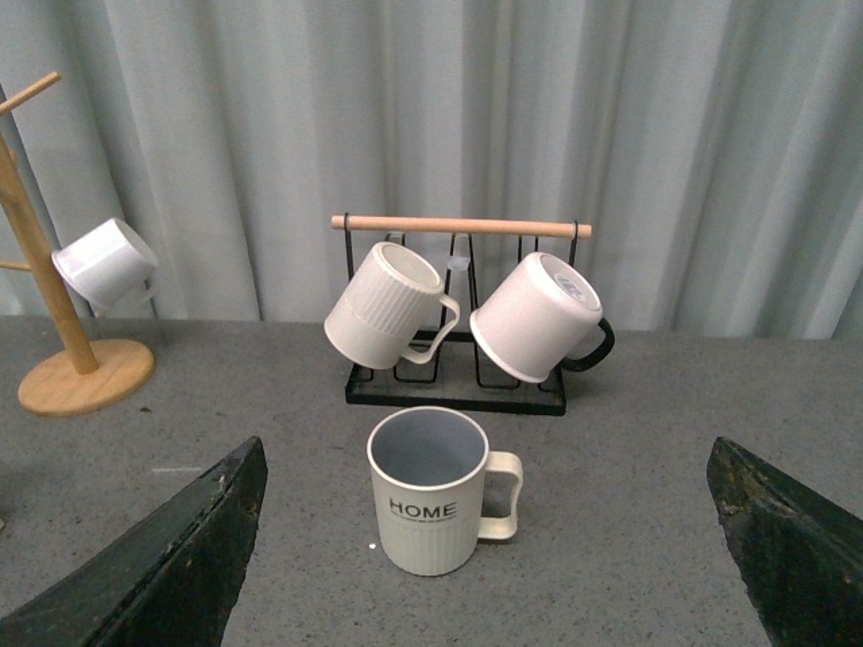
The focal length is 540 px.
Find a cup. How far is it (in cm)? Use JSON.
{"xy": [429, 492], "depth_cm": 33.7}
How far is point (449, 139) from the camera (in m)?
0.581
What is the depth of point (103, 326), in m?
0.697
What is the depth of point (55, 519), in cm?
43.4
